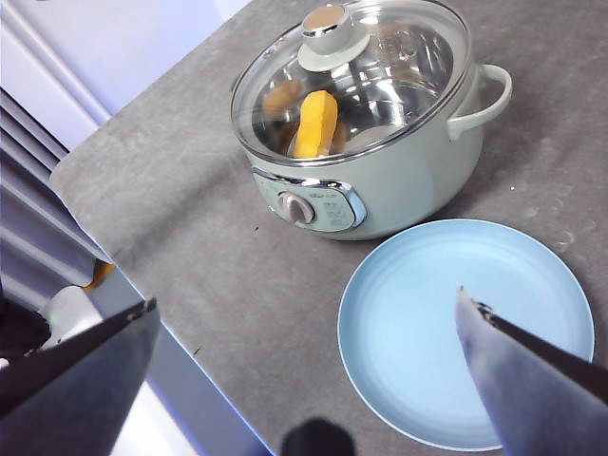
The nearer to the camera, of the surface at column 494, row 302 and the surface at column 139, row 162, is the surface at column 494, row 302.
The depth of the surface at column 343, row 47 is 385 mm.
The distance between the lens and the surface at column 259, row 357 is 422 mm.
In this image, the depth of the surface at column 501, row 47 is roughly 570 mm.
